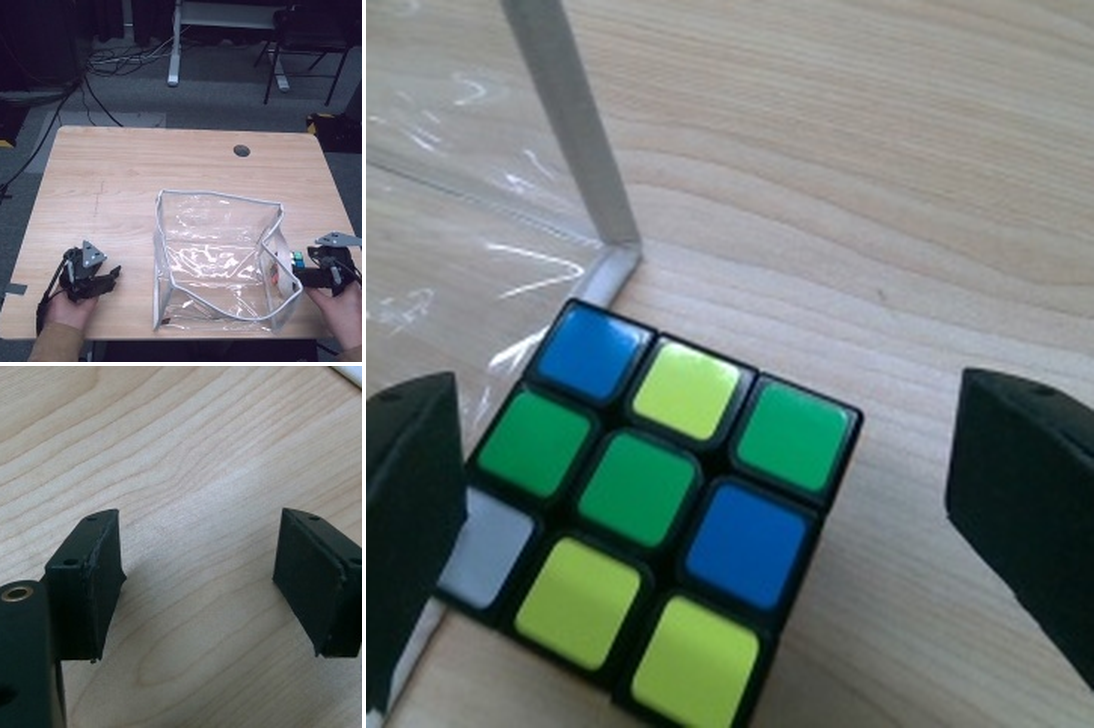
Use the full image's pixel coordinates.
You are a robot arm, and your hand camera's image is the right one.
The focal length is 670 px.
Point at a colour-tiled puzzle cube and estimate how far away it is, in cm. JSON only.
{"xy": [649, 489], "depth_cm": 12.1}
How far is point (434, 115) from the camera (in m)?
0.229
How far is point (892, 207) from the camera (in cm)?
20.0
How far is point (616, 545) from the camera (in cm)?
11.8
